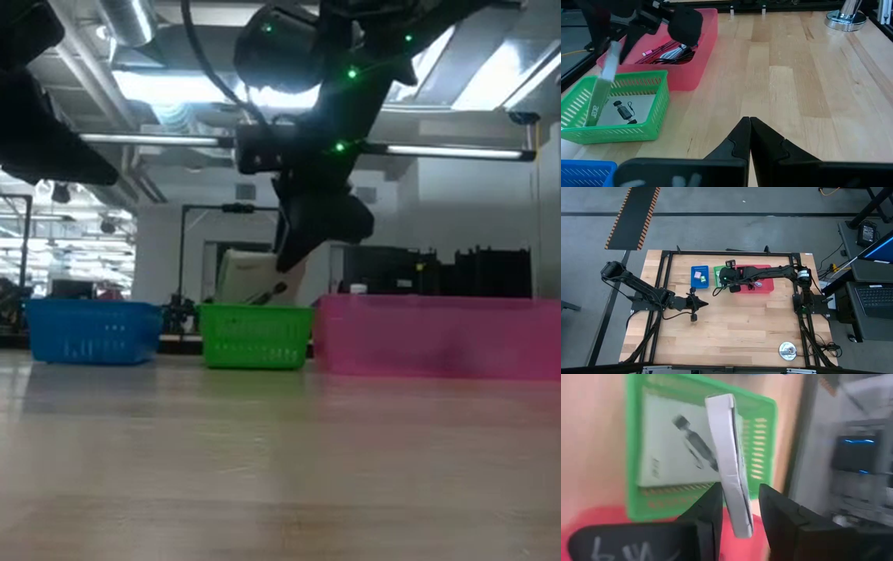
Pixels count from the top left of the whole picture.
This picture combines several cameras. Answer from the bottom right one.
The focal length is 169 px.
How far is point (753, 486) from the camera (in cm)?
20.2
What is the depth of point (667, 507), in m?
0.135
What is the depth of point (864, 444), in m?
2.086
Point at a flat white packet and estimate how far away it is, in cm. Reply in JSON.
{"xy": [729, 462], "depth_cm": 8.5}
